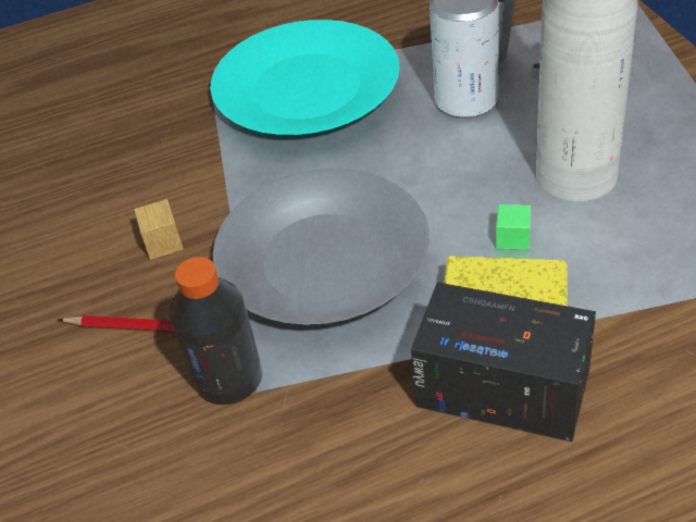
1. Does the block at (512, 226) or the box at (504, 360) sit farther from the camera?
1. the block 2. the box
1.
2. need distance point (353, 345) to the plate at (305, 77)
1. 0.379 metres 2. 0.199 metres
1.
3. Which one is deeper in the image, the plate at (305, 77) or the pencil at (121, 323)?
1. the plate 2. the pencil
1.
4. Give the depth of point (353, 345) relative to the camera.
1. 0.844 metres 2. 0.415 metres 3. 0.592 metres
1.
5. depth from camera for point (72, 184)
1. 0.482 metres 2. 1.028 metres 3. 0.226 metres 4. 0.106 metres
2.
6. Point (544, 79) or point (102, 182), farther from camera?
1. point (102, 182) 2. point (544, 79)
1.
